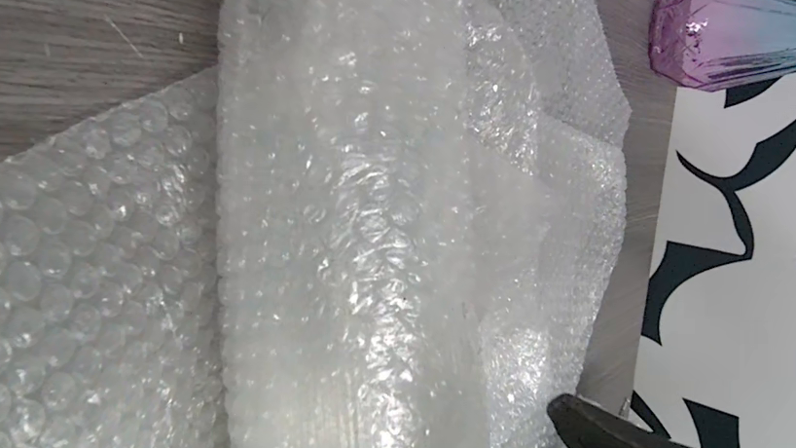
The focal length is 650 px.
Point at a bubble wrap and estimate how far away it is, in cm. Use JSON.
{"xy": [343, 144], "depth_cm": 18.6}
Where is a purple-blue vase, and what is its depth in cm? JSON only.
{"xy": [733, 31], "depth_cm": 54.6}
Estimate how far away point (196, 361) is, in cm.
22.4
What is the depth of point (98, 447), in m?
0.20
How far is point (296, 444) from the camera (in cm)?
20.6
